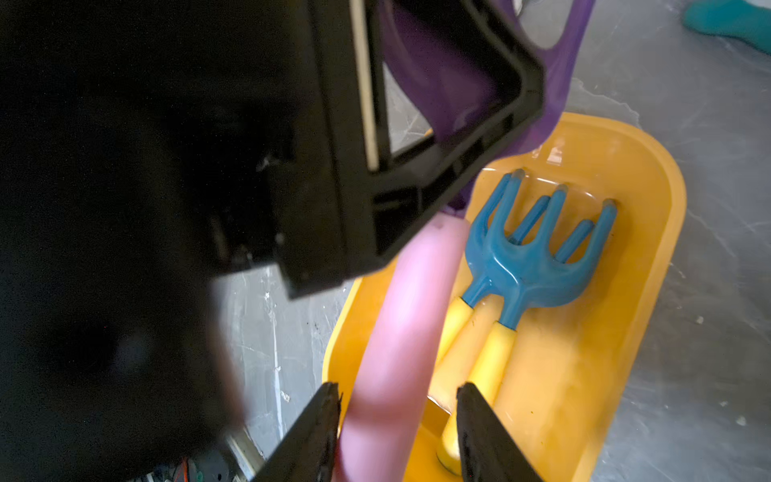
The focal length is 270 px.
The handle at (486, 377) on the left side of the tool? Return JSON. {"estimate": false}
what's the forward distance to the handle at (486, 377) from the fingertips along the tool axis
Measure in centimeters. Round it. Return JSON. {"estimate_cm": 7}
